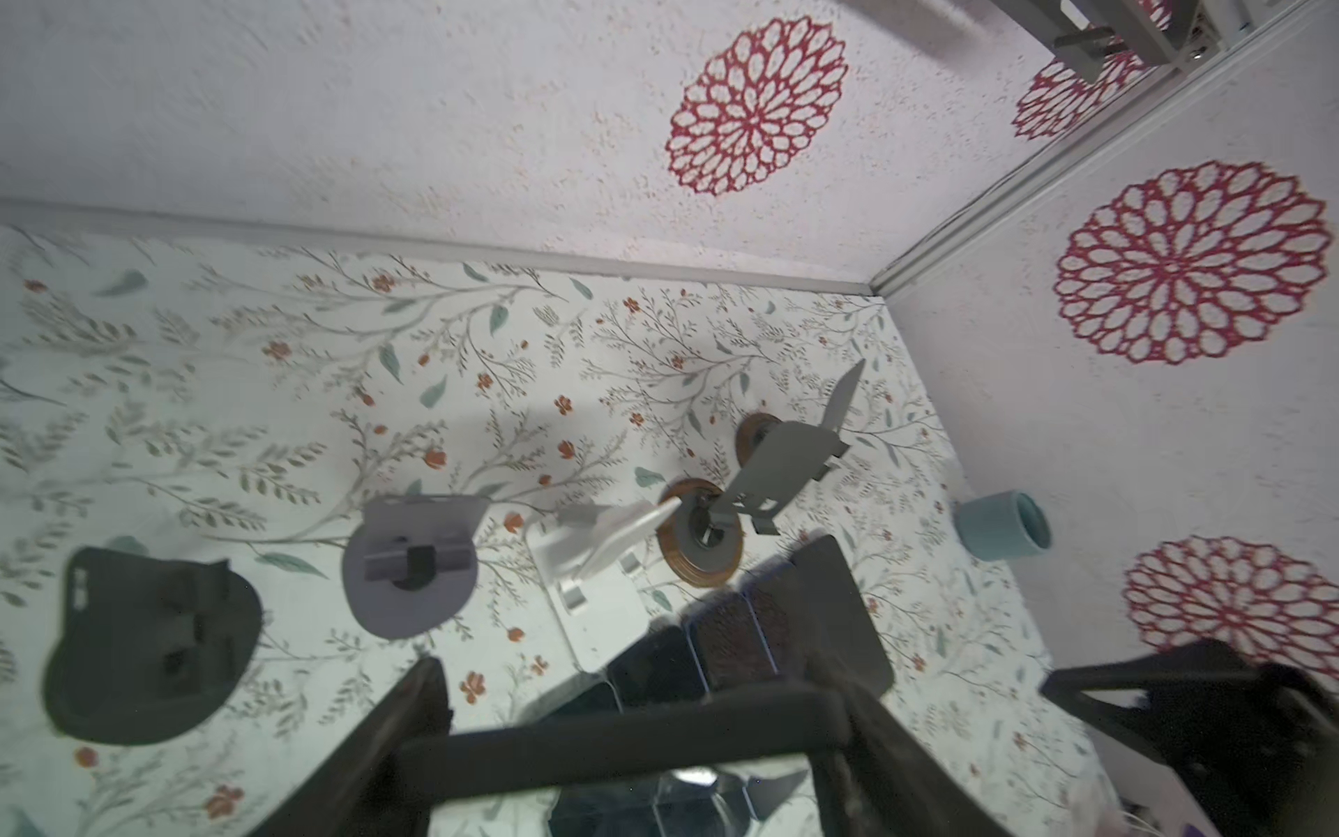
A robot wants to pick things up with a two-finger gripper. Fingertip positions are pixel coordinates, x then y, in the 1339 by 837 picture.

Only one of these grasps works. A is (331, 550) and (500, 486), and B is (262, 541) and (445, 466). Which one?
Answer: A

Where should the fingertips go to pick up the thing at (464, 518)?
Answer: [[347, 515], [497, 520]]

